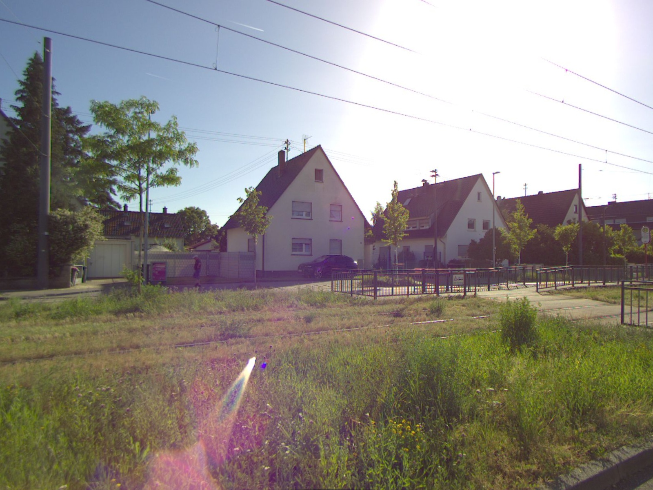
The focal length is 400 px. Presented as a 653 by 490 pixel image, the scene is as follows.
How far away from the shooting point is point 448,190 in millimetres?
42441

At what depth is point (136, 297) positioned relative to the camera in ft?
35.0

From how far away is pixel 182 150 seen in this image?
40.5ft

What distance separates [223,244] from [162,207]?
25.0 metres

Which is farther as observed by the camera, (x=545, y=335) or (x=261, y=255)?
(x=261, y=255)

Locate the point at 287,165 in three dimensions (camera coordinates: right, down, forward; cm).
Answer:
(-327, -646, 3419)

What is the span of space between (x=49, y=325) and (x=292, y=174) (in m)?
24.0

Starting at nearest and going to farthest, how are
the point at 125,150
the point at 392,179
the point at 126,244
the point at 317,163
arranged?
the point at 125,150, the point at 392,179, the point at 126,244, the point at 317,163

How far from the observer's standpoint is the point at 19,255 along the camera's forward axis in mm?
18005

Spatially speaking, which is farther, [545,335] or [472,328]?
[472,328]

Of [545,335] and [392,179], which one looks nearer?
[545,335]

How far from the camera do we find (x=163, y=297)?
10669 mm

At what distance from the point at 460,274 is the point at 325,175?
60.4 feet

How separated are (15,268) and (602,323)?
22.1 m

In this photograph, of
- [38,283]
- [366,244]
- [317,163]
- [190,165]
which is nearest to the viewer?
[190,165]

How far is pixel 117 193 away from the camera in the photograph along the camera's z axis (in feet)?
41.5

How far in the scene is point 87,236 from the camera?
1963 centimetres

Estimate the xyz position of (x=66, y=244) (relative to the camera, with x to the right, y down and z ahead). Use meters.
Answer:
(-12.35, 0.00, 19.25)

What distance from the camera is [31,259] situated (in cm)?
1836

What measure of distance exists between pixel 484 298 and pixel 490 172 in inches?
966

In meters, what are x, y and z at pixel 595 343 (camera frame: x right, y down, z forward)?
(3.88, 1.36, 5.73)

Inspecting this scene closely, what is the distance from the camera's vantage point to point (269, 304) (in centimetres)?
1122

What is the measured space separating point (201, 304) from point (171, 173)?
3792mm
